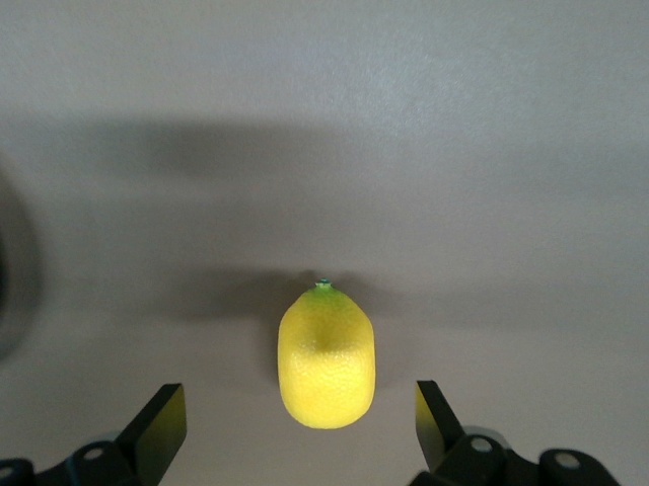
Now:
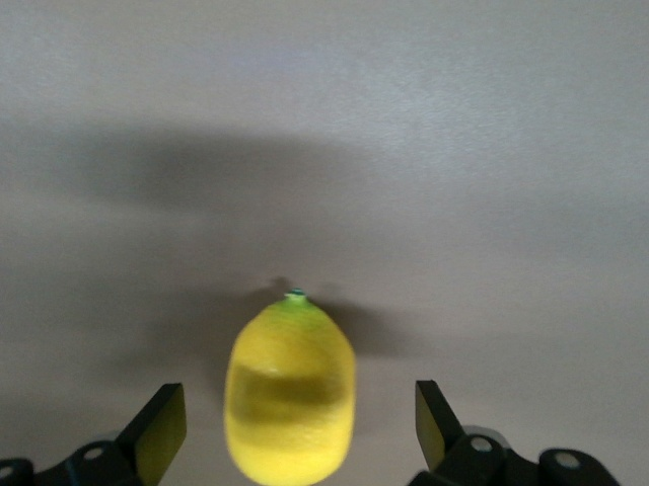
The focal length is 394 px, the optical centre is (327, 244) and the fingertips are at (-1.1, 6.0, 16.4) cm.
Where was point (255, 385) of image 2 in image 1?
[300, 355]
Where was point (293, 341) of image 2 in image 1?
[326, 319]
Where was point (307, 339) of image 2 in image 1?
[336, 316]
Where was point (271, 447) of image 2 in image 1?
[315, 403]
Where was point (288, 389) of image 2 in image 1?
[326, 354]
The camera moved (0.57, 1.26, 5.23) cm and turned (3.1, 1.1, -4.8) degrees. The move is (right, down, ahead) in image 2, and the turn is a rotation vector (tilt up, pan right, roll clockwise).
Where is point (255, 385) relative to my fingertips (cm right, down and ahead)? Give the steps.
Same point in image 1: (300, 355)
Lens distortion: small
Corrected for the turn = (300, 355) rotated by (-3.1, -1.1, 4.8) degrees = (282, 376)
Disparity in x = 282 - 255 = 27 px
Pixels from centre = 282 - 327 = -45 px
Depth = (focal length * move right - pixels from centre * move ahead) / disparity = (394 * 0.57 - (-45) * 5.23) / 27 = (224.58 - (-235.35)) / 27 = 459.93 / 27 = 17.0 cm
Right of the camera = (x - centre x) * depth / focal length = (255 - 327) * 17.0 / 394 = -3.1 cm
Down from the camera = (y - centre y) * depth / focal length = (385 - 244) * 17.0 / 394 = 6.1 cm
From the fingertips = (right, down, depth) - fingertips = (-3.1, 6.1, 17.0) - (-1.1, 6.0, 16.4) = (-2.0, 0.1, 0.6) cm
Between the fingers? maybe
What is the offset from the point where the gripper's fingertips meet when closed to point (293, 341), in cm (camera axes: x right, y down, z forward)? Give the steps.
Same point in image 1: (326, 319)
Lens distortion: small
Corrected for the turn = (326, 319) rotated by (-3.1, -1.1, 4.8) degrees = (311, 341)
Disparity in x = 311 - 293 = 18 px
Pixels from centre = 311 - 327 = -16 px
Depth = (focal length * move right - pixels from centre * move ahead) / disparity = (394 * 0.57 - (-16) * 5.23) / 18 = (224.58 - (-83.68)) / 18 = 308.26 / 18 = 17.1 cm
Right of the camera = (x - centre x) * depth / focal length = (293 - 327) * 17.1 / 394 = -1.5 cm
Down from the camera = (y - centre y) * depth / focal length = (341 - 244) * 17.1 / 394 = 4.2 cm
From the fingertips = (right, down, depth) - fingertips = (-1.5, 4.2, 17.1) - (-1.1, 6.0, 16.4) = (-0.4, -1.8, 0.7) cm
Between the fingers? maybe
